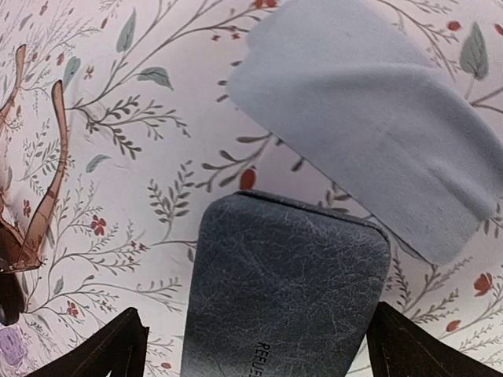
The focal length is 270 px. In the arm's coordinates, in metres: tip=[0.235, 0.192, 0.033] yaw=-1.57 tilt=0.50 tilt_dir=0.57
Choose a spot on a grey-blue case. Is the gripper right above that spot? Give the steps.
Grey-blue case: at (288, 276)
Where the gripper would land: (256, 324)
Offset right in the image ≈ 0.013 m
Offset up in the image ≈ 0.022 m
Image right, in the arm's axes = (cos(yaw), sin(yaw)) = (cos(-1.57), sin(-1.57)) = (0.001, -1.000)
Image up, in the arm's axes = (-sin(yaw), cos(yaw)) = (1.000, 0.001)
Move = offset right · image right + offset up · image up = 0.013 · (0.001, -1.000) + 0.022 · (1.000, 0.001) = (0.022, -0.013) m
Goal = tip + move = (0.235, 0.192) + (0.022, -0.013) = (0.257, 0.179) m
Length of the move = √(0.022² + (-0.013)²) = 0.026 m
Lined up (within 0.02 m)? 0.026 ≥ 0.02, so no
